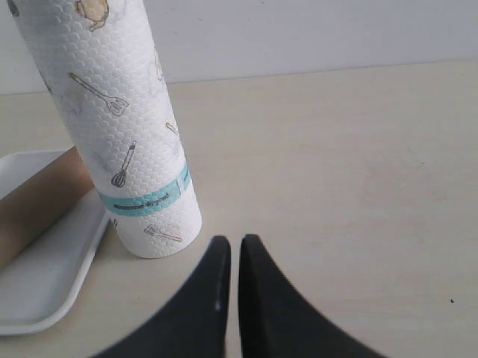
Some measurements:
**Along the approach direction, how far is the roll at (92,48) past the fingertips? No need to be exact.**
The roll at (92,48): 14cm.

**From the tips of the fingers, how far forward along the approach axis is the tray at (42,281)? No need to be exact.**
18cm.

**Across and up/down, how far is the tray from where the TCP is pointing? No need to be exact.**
Roughly 17cm left and 15cm down.

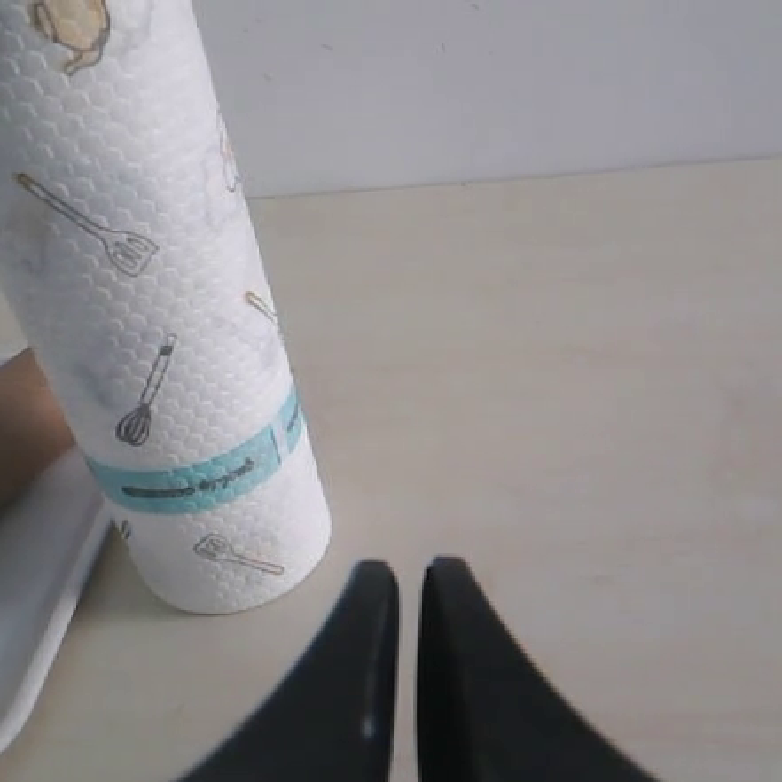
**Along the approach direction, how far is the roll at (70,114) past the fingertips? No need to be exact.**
The roll at (70,114): 14cm.

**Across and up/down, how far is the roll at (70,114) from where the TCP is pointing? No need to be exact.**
Roughly 9cm left and 6cm up.

